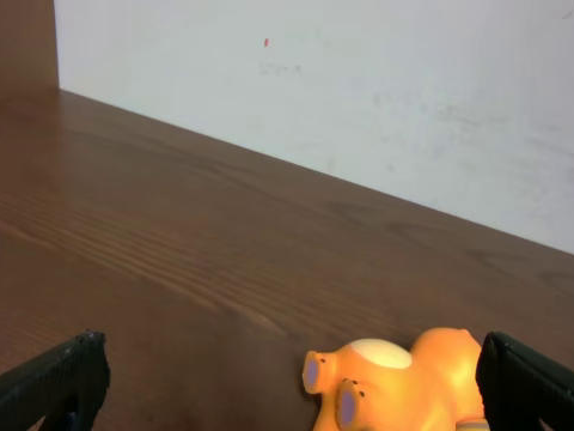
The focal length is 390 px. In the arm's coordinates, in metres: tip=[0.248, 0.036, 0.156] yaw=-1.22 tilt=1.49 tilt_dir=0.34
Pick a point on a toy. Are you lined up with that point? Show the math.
Toy: pixel (389, 388)
Going straight down, the gripper lands: below the image
Gap right in the image ≈ 0.084 m
Gap up in the image ≈ 0.073 m
Image right, in the arm's axes = (cos(yaw), sin(yaw)) = (cos(-1.22), sin(-1.22)) = (0.344, -0.939)
Image up, in the arm's axes = (-sin(yaw), cos(yaw)) = (0.939, 0.344)
Move = gap right × image right + gap up × image up = 0.084 × (0.344, -0.939) + 0.073 × (0.939, 0.344) = (0.097, -0.054) m
New position = tip + move = (0.248, 0.036) + (0.097, -0.054) = (0.345, -0.018) m
Distance to move = √(0.097² + (-0.054)²) = 0.111 m
Lined up (within 0.02 m)? 0.111 ≥ 0.02, so no
